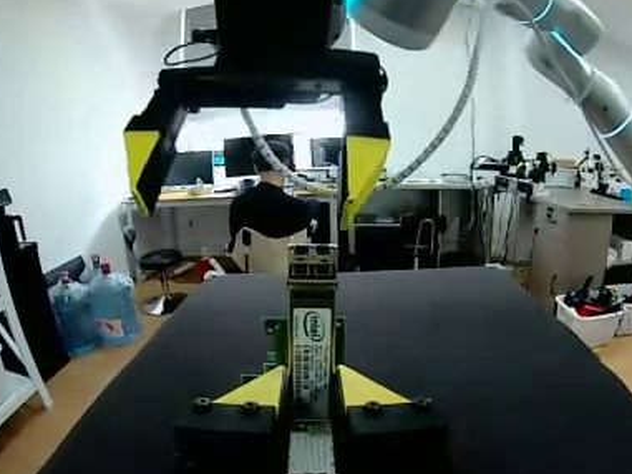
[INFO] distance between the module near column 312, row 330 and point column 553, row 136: 352.2 cm
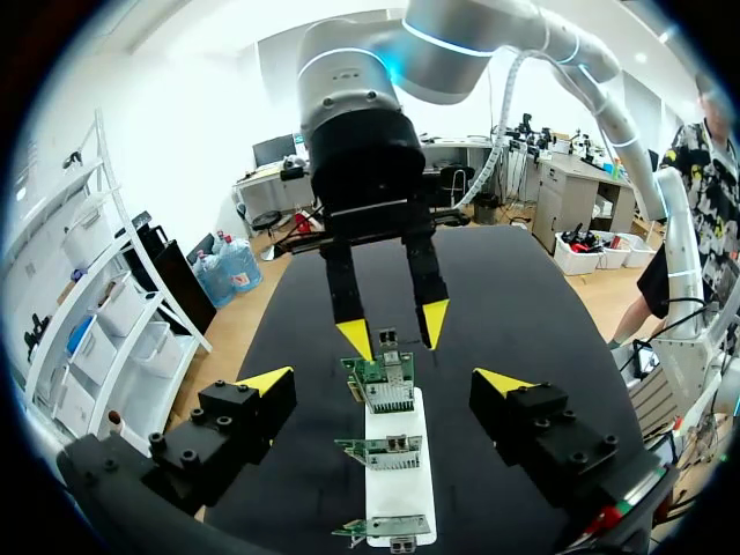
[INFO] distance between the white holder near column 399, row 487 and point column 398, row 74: 45.9 cm
